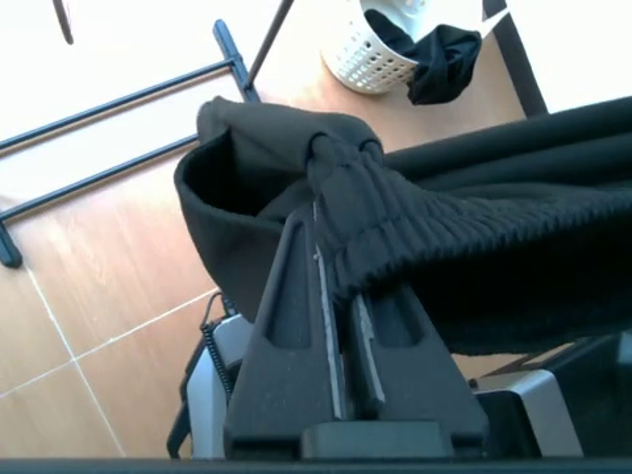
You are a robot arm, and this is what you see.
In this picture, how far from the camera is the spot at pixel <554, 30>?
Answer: The spot at pixel <554, 30> sits about 154cm away.
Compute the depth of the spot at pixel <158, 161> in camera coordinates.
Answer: Its depth is about 132cm.
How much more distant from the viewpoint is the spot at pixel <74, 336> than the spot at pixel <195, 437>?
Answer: Around 23cm deeper.
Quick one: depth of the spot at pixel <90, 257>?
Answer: The camera is 123cm from the spot at pixel <90, 257>.
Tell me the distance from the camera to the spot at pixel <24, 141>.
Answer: About 120cm.
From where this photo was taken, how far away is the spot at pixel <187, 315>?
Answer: Estimated at 131cm.
